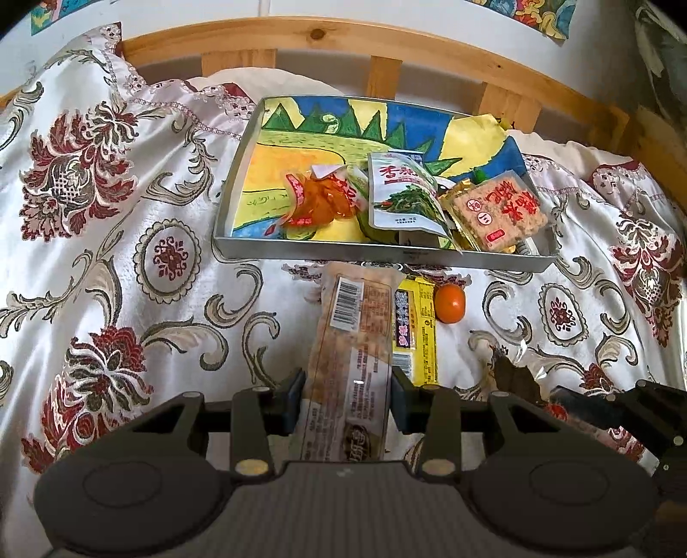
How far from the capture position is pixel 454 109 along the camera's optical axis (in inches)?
17.79

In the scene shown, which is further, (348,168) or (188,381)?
(348,168)

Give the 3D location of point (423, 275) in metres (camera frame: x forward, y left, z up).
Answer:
(0.293, -0.073, 0.022)

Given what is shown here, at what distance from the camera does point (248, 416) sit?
0.081 m

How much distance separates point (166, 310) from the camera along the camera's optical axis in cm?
22.5

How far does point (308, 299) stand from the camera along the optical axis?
10.45 inches

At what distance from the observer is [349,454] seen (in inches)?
4.42

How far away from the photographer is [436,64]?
37.4cm

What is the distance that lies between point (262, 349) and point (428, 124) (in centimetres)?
38.1

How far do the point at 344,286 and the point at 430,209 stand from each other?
0.484 feet

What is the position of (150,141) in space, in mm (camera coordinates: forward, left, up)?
(274, 217, 175)

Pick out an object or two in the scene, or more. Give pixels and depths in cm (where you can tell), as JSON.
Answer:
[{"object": "grey metal tray", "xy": [343, 253]}, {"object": "orange packet", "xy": [320, 199], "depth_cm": 29.4}, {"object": "green-and-white packet", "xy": [403, 199], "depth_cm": 27.1}, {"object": "red-lettered cracker pack", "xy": [498, 210], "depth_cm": 30.1}, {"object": "floral bedspread", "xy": [107, 300], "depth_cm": 18.3}, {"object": "long clear-wrapped brown snack bar", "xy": [352, 343]}]

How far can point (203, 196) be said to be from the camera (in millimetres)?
289

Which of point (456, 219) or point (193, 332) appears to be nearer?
point (193, 332)

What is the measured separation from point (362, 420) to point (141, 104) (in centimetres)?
41.5

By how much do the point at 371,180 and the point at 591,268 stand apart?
0.942 feet

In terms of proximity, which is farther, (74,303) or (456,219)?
(456,219)

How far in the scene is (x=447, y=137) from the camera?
0.401 metres
